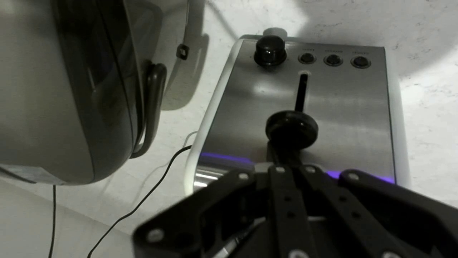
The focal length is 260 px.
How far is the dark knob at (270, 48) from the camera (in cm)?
23.4
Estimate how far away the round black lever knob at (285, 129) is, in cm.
16.0
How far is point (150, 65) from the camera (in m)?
0.193
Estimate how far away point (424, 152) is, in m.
0.374
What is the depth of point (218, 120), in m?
0.211
